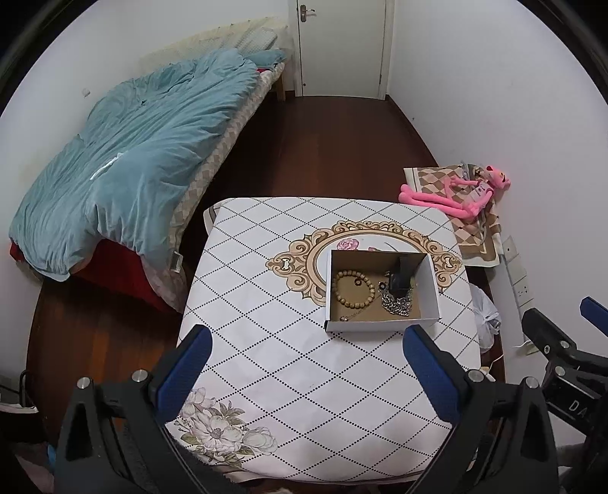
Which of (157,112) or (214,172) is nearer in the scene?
(214,172)

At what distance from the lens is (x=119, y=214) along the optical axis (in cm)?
38.7

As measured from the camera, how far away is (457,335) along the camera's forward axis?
35.4 centimetres

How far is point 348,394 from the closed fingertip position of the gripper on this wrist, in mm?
270

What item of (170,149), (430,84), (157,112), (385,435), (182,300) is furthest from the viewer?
(430,84)

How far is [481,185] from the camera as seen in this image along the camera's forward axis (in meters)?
0.696

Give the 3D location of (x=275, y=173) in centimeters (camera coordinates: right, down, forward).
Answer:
(-17.7, -49.5, 129.2)

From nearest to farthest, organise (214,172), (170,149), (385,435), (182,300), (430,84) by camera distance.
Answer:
(385,435)
(170,149)
(182,300)
(214,172)
(430,84)

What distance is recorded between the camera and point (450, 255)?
44.5 cm

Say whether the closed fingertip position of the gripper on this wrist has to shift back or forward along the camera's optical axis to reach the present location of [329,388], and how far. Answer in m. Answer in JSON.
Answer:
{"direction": "forward", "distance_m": 0.198}

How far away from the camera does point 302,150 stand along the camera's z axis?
4.650 feet

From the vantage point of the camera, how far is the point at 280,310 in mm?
401

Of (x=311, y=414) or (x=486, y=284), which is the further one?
(x=486, y=284)

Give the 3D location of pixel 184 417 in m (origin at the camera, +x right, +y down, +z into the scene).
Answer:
(-0.209, 0.274, 0.294)

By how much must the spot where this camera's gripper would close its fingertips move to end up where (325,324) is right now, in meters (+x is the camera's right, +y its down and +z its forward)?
(0.029, 0.063, 0.206)

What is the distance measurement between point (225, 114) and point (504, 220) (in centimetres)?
115.5

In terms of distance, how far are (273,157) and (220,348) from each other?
1.305 meters

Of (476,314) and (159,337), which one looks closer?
(476,314)

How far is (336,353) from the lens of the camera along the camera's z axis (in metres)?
0.359

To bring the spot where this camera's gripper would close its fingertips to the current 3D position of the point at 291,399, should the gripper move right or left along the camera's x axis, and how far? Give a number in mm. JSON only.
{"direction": "left", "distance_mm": 23}

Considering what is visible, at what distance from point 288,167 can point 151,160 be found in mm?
974

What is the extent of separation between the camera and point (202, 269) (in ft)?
1.475

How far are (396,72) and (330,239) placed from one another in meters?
2.159

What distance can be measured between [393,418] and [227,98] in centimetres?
109.7

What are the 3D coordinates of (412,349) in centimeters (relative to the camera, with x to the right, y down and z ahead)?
(5.1, 4.4, 9.9)

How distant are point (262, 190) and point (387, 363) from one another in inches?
43.30

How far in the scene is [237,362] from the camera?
35.2 cm
